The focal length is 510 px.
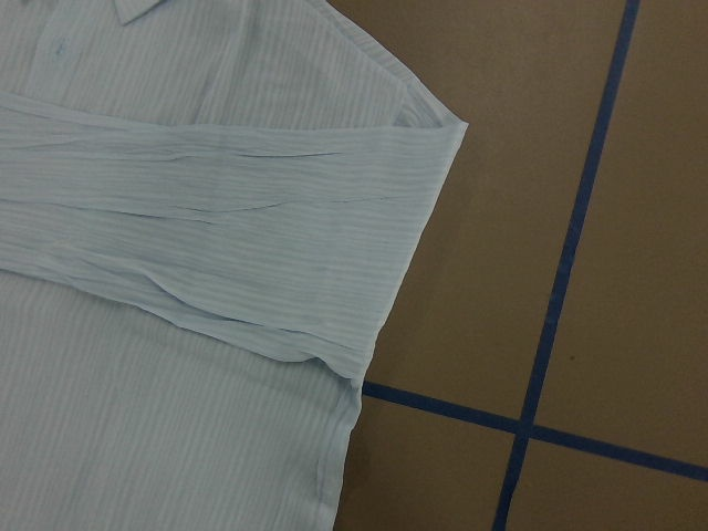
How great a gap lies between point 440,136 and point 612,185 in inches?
5.17

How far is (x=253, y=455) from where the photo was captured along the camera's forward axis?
34.5 centimetres

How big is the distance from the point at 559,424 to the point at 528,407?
0.025 m

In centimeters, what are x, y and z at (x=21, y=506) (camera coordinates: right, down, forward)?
(-22.1, 16.1, 33.7)

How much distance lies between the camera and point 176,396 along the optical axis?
1.133 feet

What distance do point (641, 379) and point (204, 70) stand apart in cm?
37.9

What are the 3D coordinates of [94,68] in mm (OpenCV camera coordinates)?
(-182, -137, 357)

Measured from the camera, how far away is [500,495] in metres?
0.354

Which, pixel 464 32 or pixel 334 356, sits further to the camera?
pixel 464 32

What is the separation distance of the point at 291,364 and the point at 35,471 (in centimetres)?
18.3

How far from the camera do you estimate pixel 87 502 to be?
0.338m

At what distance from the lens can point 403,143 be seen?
0.359 meters

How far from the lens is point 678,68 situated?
0.378m

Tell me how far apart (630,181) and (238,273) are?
288 mm

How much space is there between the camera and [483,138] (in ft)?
1.207

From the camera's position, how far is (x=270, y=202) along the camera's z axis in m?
0.356

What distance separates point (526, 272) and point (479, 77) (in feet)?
0.475

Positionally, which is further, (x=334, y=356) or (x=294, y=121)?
(x=294, y=121)

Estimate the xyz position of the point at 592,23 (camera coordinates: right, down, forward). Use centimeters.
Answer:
(17.5, -17.8, 37.7)

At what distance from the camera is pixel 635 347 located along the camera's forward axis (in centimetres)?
36.4

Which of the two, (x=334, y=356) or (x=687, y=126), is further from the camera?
(x=687, y=126)
